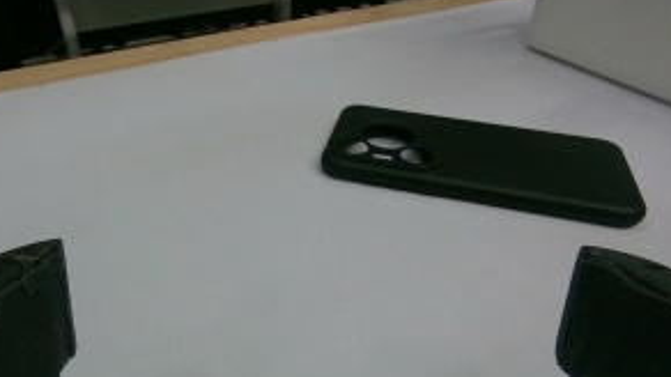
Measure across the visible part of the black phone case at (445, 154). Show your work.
Actual size ≈ 16.0 cm
Opposite edges: (333, 135), (636, 188)
Size in pixels = sqrt((636 - 333)^2 + (188 - 135)^2) = 308 px
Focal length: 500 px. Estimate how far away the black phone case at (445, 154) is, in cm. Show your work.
Depth = focal length * actual size / size in pixels = 500 * 16.0 / 308 = 26.0 cm
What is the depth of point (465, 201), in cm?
26.1
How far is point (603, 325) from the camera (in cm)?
8.1
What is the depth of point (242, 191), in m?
0.267
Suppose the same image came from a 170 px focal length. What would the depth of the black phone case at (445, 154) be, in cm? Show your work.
Depth = focal length * actual size / size in pixels = 170 * 16.0 / 308 = 8.8 cm
